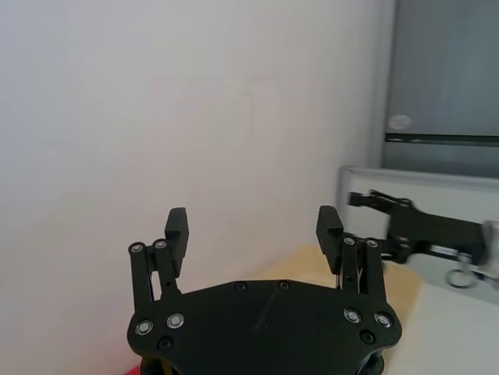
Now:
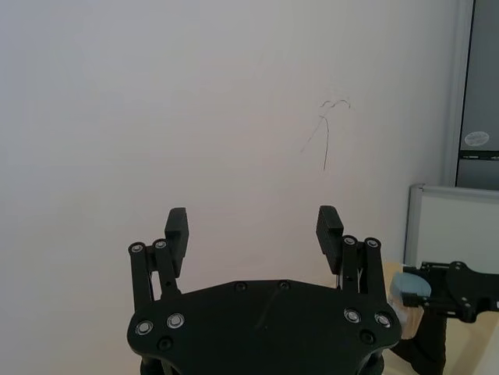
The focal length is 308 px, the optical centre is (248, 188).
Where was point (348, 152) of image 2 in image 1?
[273, 129]
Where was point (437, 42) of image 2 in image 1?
[366, 20]
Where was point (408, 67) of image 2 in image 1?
[338, 42]
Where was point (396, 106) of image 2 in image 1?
[325, 83]
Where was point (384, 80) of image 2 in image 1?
[313, 52]
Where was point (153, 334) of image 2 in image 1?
on the gripper
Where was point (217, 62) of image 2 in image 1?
out of view
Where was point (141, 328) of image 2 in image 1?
on the gripper
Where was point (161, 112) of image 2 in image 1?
out of view
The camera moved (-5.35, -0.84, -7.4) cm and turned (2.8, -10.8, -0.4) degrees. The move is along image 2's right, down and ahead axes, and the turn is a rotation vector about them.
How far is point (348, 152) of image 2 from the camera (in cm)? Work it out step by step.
Same point in image 1: (273, 129)
Lens distortion: small
Without the rotation = (273, 129) rotated by (-2.8, 10.8, 0.4) degrees = (333, 143)
Parallax in x = 333 - 348 = -15 px
Pixels from centre = 333 - 248 = 85 px
Depth = (focal length * move right - pixels from centre * move ahead) / parallax = (308 * (-5.35) - 85 * (-7.4)) / (-15) = (-1647.8 - (-629)) / (-15) = -1018.8 / (-15) = 67.9 cm
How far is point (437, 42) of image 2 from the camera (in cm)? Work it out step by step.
Same point in image 1: (366, 20)
Lens distortion: small
Without the rotation = (366, 20) rotated by (-2.8, 10.8, 0.4) degrees = (436, 25)
Parallax in y = 25 - 42 = -17 px
Pixels from centre = 25 - 188 = -163 px
Depth = (focal length * move down - pixels from centre * move ahead) / parallax = (308 * (-0.84) - (-163) * (-7.4)) / (-17) = (-258.72 - 1206.2) / (-17) = -1464.92 / (-17) = 86.2 cm
